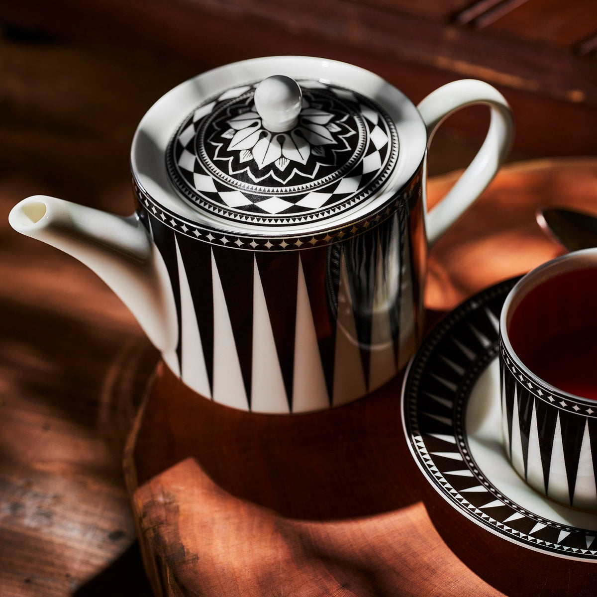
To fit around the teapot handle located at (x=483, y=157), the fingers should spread 3.6 cm.
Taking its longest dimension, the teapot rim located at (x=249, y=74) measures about 12.5 cm.
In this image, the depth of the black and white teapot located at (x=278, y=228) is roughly 43.2 cm.
